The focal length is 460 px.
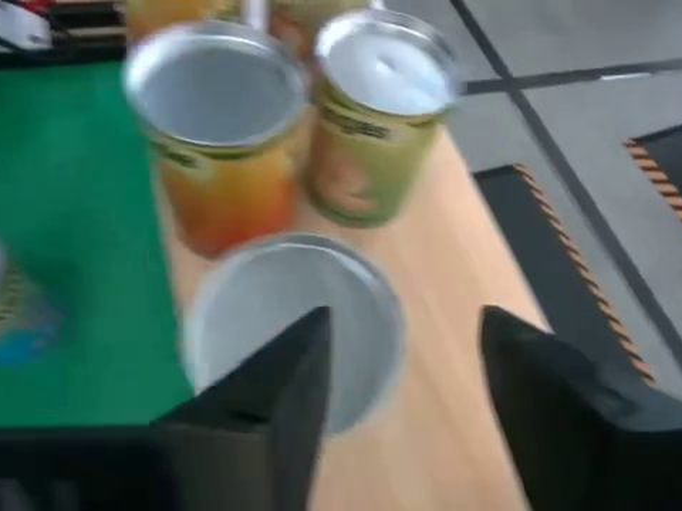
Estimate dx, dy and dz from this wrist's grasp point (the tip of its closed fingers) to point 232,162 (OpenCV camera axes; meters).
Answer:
(-0.060, -0.054, 0.076)

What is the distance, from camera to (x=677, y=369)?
1.345 meters

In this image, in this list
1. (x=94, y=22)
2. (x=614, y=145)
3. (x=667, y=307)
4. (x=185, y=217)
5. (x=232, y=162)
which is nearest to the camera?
(x=232, y=162)

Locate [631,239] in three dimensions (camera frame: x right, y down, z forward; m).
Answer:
(1.025, -0.057, 1.553)

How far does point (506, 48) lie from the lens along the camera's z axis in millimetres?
1958

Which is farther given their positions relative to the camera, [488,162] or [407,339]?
[488,162]

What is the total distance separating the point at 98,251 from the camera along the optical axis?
40.7 cm

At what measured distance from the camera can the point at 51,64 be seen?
0.489m

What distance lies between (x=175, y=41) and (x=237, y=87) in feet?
0.109

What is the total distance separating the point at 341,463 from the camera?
0.223 m

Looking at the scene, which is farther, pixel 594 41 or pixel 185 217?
pixel 594 41

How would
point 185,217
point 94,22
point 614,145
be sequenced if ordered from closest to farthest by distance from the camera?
point 185,217, point 94,22, point 614,145

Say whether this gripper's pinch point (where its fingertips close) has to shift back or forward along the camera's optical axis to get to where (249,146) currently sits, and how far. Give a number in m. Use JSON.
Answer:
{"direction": "forward", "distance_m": 0.071}

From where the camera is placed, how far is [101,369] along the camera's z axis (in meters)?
0.365

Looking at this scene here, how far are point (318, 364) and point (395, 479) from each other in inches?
6.45

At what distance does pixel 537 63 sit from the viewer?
194.6cm

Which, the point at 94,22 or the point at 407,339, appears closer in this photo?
the point at 407,339

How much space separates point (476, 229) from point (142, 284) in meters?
0.277

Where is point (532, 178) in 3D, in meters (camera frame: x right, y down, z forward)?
(0.690, -0.279, 1.620)

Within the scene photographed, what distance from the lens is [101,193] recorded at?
433 mm

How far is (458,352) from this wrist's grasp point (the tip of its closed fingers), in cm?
15.9

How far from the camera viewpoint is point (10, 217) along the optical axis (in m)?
0.410

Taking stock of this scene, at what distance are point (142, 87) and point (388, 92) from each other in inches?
3.94

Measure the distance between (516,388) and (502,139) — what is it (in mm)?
1767

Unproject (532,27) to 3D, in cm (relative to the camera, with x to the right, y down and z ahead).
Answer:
(88.8, -105.7, 206.9)

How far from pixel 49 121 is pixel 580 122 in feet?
6.161

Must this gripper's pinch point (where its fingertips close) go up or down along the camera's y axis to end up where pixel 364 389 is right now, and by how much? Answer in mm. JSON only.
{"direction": "down", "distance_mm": 29}
